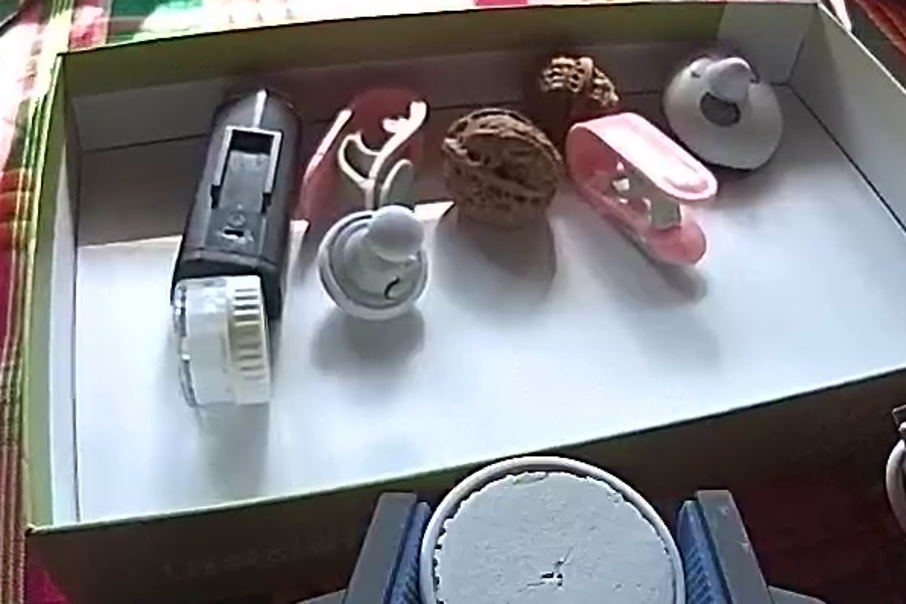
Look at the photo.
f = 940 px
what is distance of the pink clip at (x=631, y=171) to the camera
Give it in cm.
It's roughly 24.5 centimeters from the lens.

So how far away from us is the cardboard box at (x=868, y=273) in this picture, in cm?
Somewhere near 26.2 centimeters.

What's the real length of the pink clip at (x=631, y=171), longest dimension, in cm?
Looks like 4.7 centimeters.

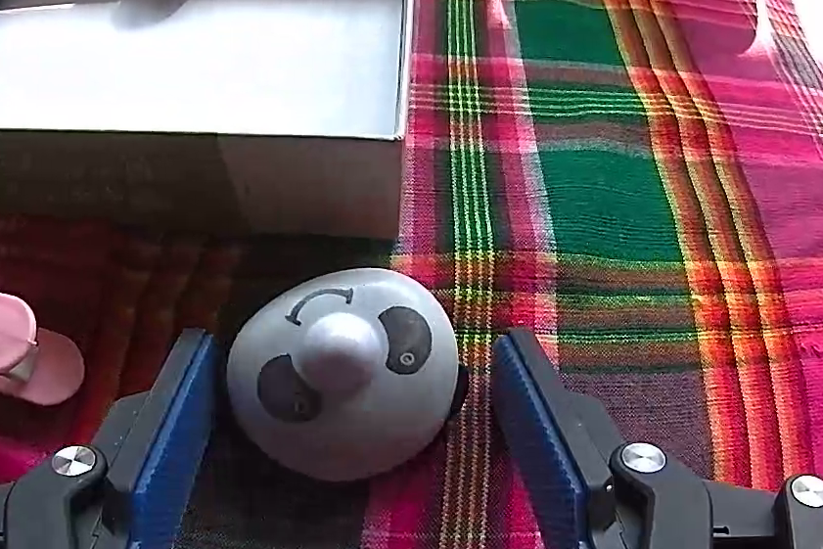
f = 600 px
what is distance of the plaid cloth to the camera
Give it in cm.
It's roughly 16.0 centimeters from the lens.

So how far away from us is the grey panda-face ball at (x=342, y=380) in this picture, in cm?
Somewhere near 10.1 centimeters.

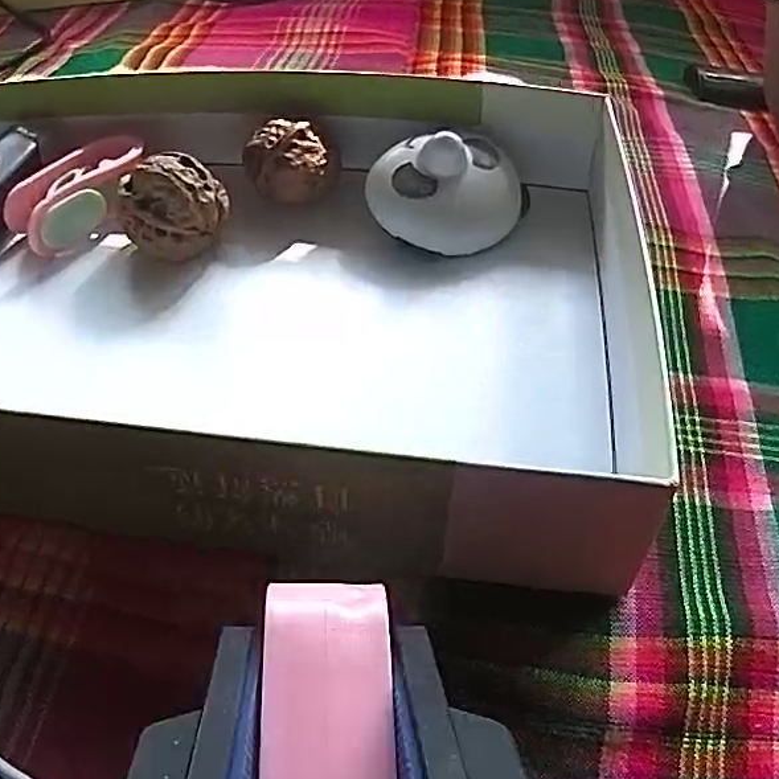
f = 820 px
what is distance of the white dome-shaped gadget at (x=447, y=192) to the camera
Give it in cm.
It's roughly 21.2 centimeters from the lens.

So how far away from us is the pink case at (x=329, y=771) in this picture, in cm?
Somewhere near 9.9 centimeters.

